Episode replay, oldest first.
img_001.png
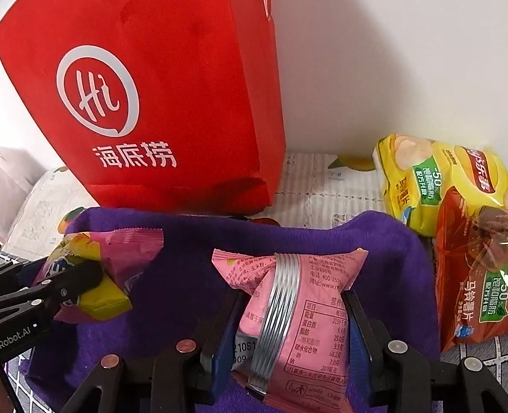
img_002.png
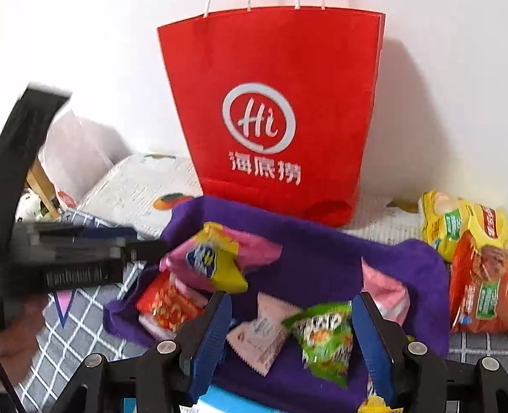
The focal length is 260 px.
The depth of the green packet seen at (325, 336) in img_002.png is 19.0 centimeters.
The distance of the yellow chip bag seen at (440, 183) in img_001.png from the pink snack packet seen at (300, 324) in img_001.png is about 17.8 centimeters.
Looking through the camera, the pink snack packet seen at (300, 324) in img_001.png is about 8.6 centimeters away.
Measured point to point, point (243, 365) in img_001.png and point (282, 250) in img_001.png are 11.4 centimeters apart.
